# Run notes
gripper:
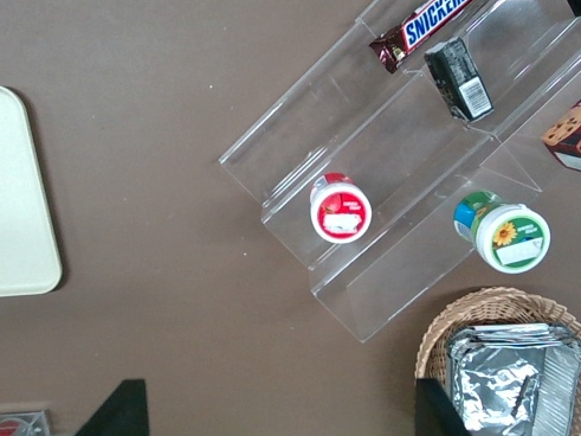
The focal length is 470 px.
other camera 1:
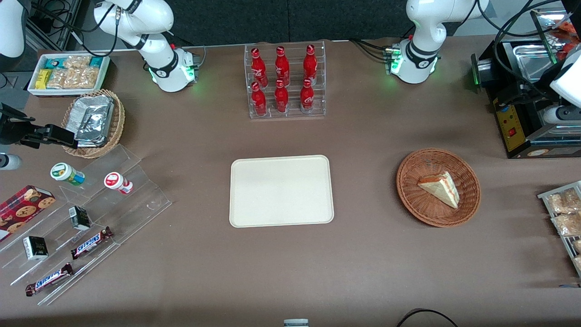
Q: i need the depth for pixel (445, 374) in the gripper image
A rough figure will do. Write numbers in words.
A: Sixty-two centimetres
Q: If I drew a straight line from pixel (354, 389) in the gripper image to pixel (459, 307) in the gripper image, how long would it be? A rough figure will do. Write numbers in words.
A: Nineteen centimetres
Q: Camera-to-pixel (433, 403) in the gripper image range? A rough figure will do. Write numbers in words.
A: Twelve centimetres
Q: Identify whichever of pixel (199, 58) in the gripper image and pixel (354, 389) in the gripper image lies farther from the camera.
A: Pixel (354, 389) in the gripper image
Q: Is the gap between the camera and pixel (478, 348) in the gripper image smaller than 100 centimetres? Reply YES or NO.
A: YES
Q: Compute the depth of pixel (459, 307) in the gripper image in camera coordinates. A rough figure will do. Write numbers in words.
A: Sixty centimetres
